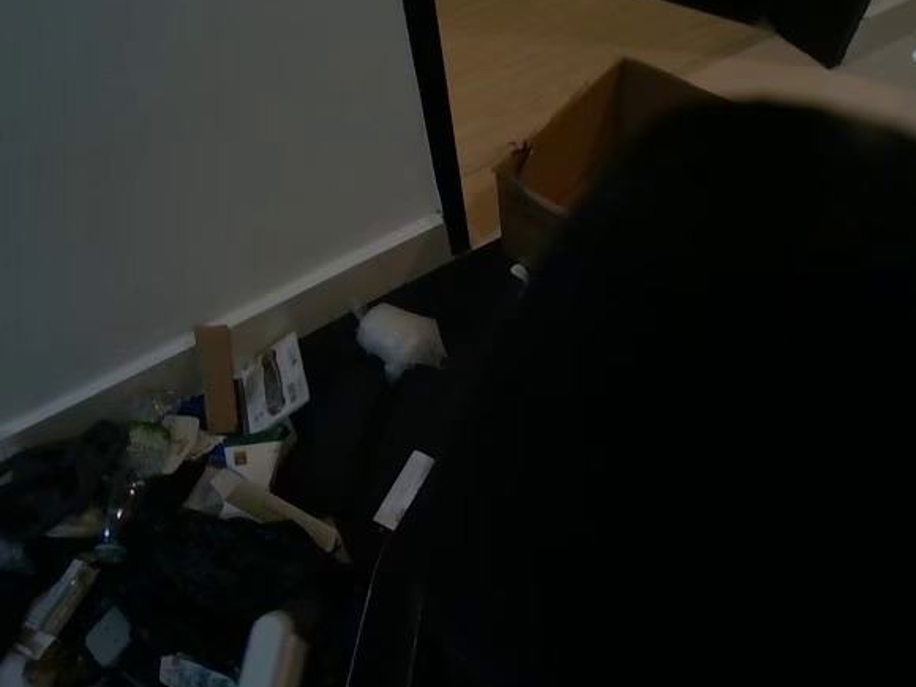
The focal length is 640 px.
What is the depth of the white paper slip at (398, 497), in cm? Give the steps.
Physical size ≈ 8.8 cm
Endpoints: (383, 524), (425, 455)
Size in pixels = √((425 - 383)² + (524 - 455)²) = 81 px
Distance = focal length · physical size / size in pixels = 640 · 8.8 / 81 = 69.5 cm
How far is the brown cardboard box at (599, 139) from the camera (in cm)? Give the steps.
Physical size ≈ 32.7 cm
Endpoints: (501, 227), (672, 76)
Size in pixels = √((672 - 501)² + (227 - 76)²) = 228 px
Distance = focal length · physical size / size in pixels = 640 · 32.7 / 228 = 91.8 cm
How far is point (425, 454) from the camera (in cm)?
74.4
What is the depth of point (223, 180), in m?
0.63
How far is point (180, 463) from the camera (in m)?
0.74
